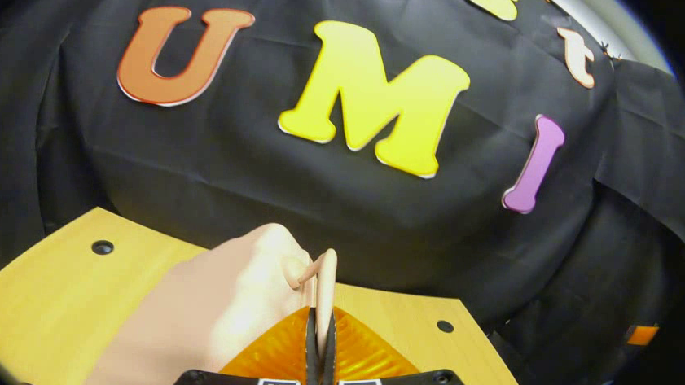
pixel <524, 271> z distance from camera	64.8 centimeters
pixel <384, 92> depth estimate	44.6 centimeters
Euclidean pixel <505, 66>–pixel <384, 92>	32.6 centimeters
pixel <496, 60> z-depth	43.7 centimeters
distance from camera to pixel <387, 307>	55.2 centimeters
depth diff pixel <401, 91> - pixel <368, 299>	-11.3 centimeters
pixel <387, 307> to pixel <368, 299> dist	5.1 centimeters
